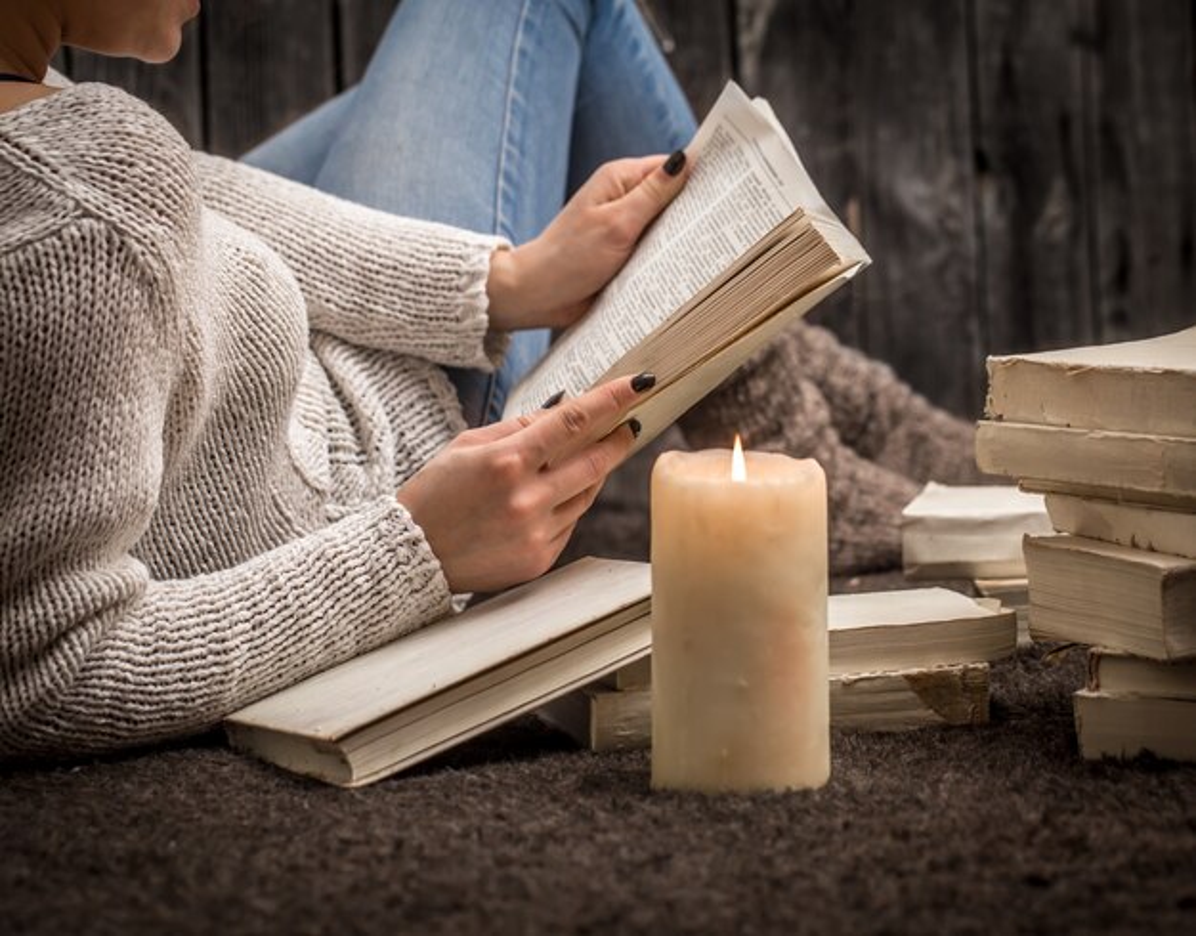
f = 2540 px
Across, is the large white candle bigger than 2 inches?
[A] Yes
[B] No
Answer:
A
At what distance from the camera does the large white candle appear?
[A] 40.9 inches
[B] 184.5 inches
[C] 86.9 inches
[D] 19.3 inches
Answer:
A
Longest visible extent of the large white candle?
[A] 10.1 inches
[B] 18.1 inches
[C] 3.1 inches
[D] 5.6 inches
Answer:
D
